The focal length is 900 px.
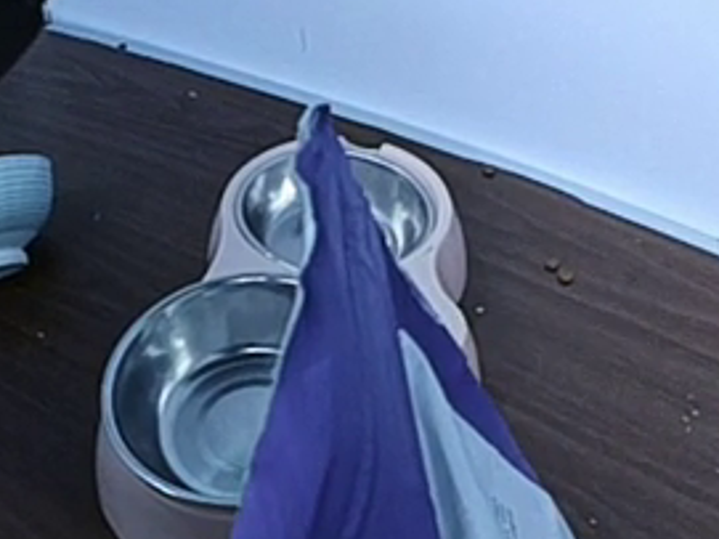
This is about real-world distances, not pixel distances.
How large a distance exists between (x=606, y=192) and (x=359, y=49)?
215 millimetres

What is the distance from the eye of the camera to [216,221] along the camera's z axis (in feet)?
1.781

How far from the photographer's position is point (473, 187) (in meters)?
0.633

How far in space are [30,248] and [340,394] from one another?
50.6cm

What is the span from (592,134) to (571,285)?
0.125 metres

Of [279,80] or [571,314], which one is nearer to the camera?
[571,314]

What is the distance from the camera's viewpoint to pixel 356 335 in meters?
0.123

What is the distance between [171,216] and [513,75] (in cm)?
26.1

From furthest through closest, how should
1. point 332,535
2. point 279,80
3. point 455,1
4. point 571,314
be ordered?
point 279,80
point 455,1
point 571,314
point 332,535

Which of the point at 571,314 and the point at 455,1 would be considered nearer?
the point at 571,314

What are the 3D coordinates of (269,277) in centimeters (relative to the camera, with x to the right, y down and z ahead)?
(-4.7, 0.4, 46.6)

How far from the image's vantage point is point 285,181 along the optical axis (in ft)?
1.854

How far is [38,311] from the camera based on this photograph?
53.1 cm

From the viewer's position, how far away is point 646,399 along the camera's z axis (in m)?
0.498

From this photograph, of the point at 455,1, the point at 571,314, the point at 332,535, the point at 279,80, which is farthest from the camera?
the point at 279,80

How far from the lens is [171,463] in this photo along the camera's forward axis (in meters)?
0.426

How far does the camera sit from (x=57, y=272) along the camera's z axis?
559 millimetres

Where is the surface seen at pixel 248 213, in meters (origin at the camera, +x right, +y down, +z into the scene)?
(-0.067, -0.033, 0.536)

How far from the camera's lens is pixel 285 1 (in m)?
0.689

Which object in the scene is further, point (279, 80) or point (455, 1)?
point (279, 80)

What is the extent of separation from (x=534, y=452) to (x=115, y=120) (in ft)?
1.365

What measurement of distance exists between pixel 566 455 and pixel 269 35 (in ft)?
1.391

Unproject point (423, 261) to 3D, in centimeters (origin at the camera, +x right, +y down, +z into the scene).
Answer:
(3.5, -0.4, 49.9)
